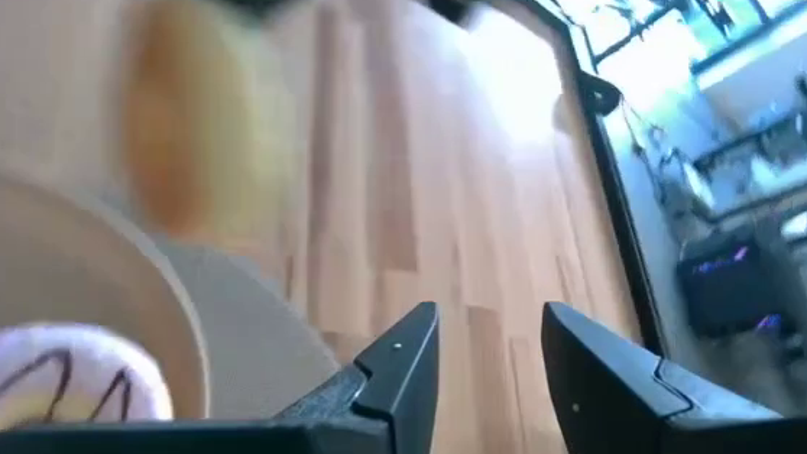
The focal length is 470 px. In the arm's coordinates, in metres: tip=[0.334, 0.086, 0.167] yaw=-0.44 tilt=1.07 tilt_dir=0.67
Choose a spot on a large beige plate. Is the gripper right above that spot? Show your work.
Large beige plate: at (77, 269)
Going straight down, the gripper lands at: (246, 422)
Error right in the picture ≈ -0.087 m
Error up in the picture ≈ 0.053 m
Picture right, in the arm's axes = (cos(yaw), sin(yaw)) = (cos(-0.44), sin(-0.44)) = (0.905, -0.426)
Picture up, in the arm's axes = (-sin(yaw), cos(yaw)) = (0.426, 0.905)
Move = error right × picture right + error up × picture up = -0.087 × (0.905, -0.426) + 0.053 × (0.426, 0.905) = (-0.056, 0.085) m
Goal = tip + move = (0.334, 0.086) + (-0.056, 0.085) = (0.278, 0.171) m
Length of the move = √((-0.056)² + 0.085²) = 0.102 m
Lined up (within 0.02 m)? 0.102 ≥ 0.02, so no
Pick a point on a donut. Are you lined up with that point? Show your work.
Donut: at (67, 373)
Going straight down, the gripper lands at: (246, 422)
Error right in the picture ≈ -0.075 m
Error up in the picture ≈ 0.004 m
Picture right, in the arm's axes = (cos(yaw), sin(yaw)) = (cos(-0.44), sin(-0.44)) = (0.905, -0.426)
Picture up, in the arm's axes = (-sin(yaw), cos(yaw)) = (0.426, 0.905)
Move = error right × picture right + error up × picture up = -0.075 × (0.905, -0.426) + 0.004 × (0.426, 0.905) = (-0.066, 0.036) m
Goal = tip + move = (0.334, 0.086) + (-0.066, 0.036) = (0.268, 0.122) m
Length of the move = √((-0.066)² + 0.036²) = 0.075 m
Lined up (within 0.02 m)? 0.075 ≥ 0.02, so no
